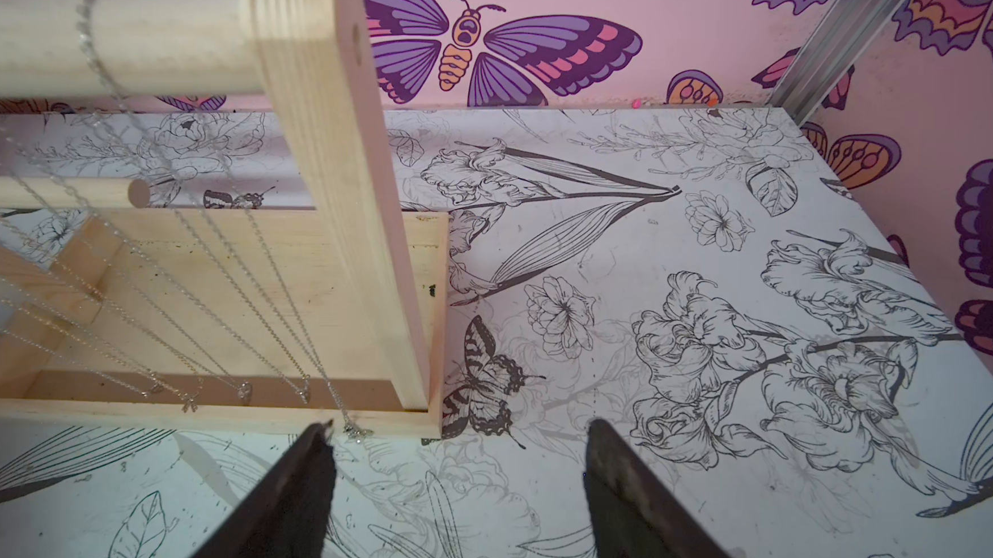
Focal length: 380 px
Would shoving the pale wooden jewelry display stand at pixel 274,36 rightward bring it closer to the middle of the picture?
yes
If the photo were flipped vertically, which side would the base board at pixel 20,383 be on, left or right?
left
